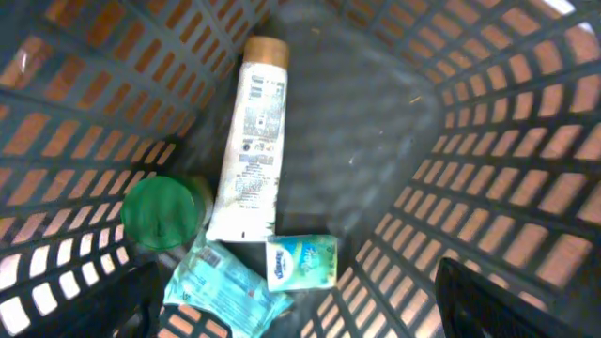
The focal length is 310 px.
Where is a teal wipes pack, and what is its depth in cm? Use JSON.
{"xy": [221, 291], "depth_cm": 30.8}
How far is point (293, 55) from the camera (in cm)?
34.4
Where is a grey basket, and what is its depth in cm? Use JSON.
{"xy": [488, 122], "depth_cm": 26.6}
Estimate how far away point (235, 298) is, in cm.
31.0
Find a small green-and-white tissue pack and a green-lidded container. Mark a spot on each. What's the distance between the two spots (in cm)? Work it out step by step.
Small green-and-white tissue pack: pixel (302, 261), depth ≈ 31.9 cm
Green-lidded container: pixel (161, 211), depth ≈ 26.3 cm
Gap in the image plane ≈ 13.6 cm
Depth gap = 31.9 - 26.3 = 5.6 cm
Straight-line distance = √(gap in the image plane² + depth gap²) = √(13.6² + 5.6²) = 14.7 cm
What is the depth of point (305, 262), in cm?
31.9
